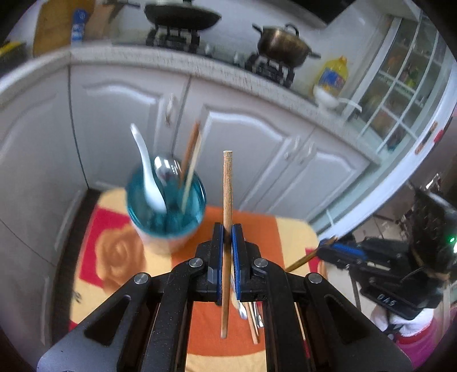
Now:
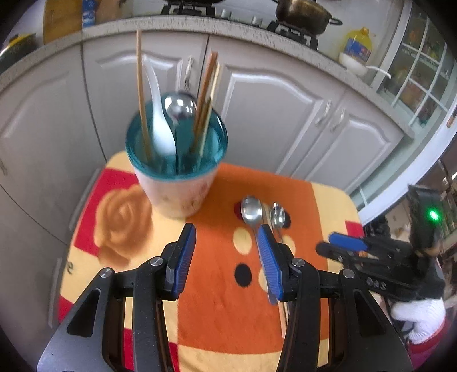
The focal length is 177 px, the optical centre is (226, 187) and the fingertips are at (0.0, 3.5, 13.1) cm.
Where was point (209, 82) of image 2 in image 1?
[193, 150]
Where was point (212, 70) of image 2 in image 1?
[196, 141]
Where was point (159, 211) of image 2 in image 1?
[150, 249]
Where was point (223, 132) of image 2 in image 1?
[203, 194]
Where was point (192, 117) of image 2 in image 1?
[177, 176]
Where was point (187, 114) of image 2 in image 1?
[172, 173]
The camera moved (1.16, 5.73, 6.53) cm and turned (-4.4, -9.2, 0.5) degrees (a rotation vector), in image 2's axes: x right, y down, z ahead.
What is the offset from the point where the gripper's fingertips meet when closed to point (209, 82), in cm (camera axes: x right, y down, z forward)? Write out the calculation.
Match in image 1: (193, 150)
Lens distortion: too large to triangulate
Estimated depth ≈ 19.3 cm
Right of the camera ≈ -2.1 cm
Down from the camera ≈ -13.2 cm
Offset = (right, down, depth) - fingertips = (-2.1, -13.2, 19.3) - (0.0, 3.5, 13.1) = (-2.1, -16.7, 6.2) cm
If I closed now, would that point be between the fingertips? no
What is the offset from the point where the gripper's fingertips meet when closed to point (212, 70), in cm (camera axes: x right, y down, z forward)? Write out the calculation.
Match in image 1: (196, 141)
Lens distortion: too large to triangulate
Estimated depth ≈ 18.4 cm
Right of the camera ≈ -1.7 cm
Down from the camera ≈ -14.4 cm
Offset = (right, down, depth) - fingertips = (-1.7, -14.4, 18.4) - (0.0, 3.5, 13.1) = (-1.7, -17.9, 5.3) cm
If I closed now, would that point be between the fingertips? no
